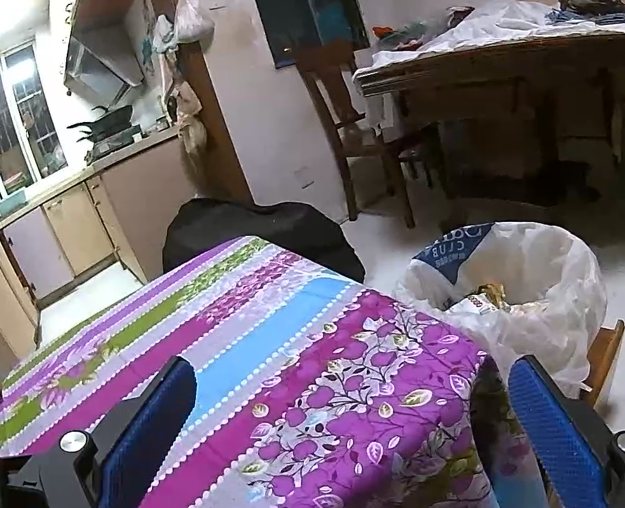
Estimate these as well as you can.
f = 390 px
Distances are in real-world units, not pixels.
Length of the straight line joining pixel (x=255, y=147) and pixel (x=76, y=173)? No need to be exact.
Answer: 2.1 m.
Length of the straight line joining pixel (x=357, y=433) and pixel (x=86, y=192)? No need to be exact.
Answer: 3.2 m.
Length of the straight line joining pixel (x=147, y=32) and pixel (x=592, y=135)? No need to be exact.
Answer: 2.4 m.
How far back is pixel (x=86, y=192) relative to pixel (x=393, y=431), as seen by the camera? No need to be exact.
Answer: 2.5 m.
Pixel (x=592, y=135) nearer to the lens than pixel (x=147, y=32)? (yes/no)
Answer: Yes.
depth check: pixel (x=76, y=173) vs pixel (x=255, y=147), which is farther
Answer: Pixel (x=76, y=173).
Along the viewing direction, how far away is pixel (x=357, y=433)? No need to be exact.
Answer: 0.3 m.
